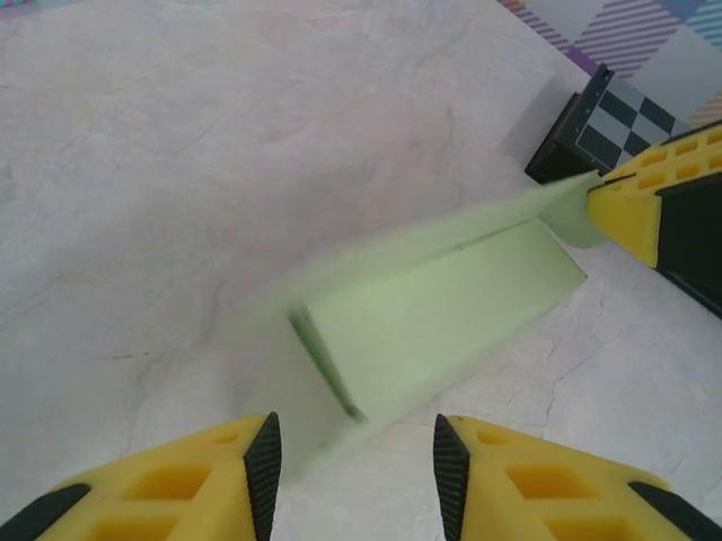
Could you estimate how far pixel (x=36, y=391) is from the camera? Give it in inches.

8.3 inches

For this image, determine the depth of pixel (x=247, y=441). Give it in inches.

3.0 inches

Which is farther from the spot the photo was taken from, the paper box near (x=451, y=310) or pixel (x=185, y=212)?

pixel (x=185, y=212)

